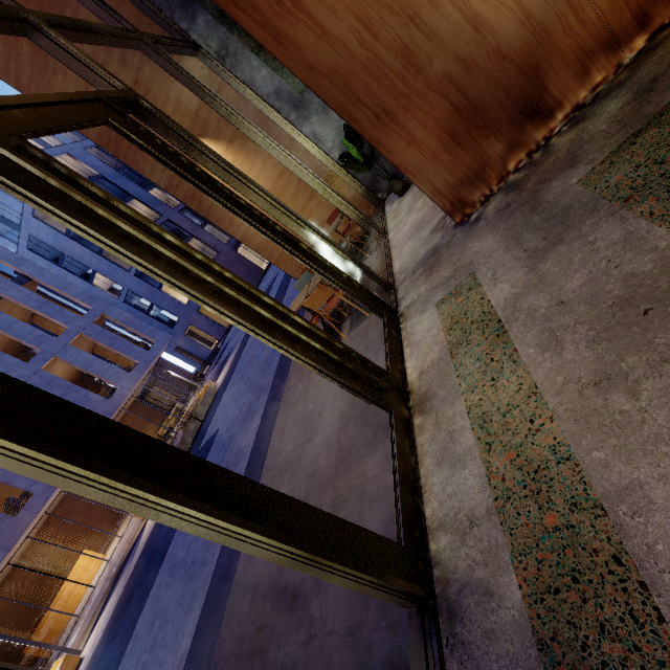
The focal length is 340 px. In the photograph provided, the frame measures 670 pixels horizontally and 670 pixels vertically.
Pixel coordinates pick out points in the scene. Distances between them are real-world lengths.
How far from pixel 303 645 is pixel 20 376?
20.0m

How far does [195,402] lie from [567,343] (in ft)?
62.5

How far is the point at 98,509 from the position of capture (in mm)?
20250

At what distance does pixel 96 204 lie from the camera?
203 centimetres

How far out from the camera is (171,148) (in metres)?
3.16

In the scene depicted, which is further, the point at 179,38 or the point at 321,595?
the point at 179,38

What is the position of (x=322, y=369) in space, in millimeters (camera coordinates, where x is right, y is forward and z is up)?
(-92, 2559, -260)

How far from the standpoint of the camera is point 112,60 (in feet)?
21.3

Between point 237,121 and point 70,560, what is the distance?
24.0 meters

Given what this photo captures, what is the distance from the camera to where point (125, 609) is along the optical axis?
9.09 m

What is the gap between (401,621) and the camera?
195 centimetres

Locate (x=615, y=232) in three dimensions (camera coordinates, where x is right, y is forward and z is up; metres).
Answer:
(1.80, 2.16, 0.66)

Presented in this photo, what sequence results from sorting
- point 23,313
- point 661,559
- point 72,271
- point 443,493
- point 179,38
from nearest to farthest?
point 661,559
point 443,493
point 179,38
point 23,313
point 72,271

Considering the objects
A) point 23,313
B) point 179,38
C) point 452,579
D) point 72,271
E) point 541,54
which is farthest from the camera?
point 72,271

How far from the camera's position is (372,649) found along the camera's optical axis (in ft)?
6.59

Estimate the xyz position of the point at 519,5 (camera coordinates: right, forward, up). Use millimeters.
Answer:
(1562, 2832, 2783)

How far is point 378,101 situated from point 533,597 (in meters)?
3.95

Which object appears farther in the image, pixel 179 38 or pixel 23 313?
pixel 23 313

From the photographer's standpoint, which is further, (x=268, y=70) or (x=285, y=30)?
(x=268, y=70)

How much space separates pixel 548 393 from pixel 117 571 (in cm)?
1761

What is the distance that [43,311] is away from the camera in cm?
1852

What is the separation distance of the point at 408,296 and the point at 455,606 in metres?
3.03

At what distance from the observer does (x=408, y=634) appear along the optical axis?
1.81 meters
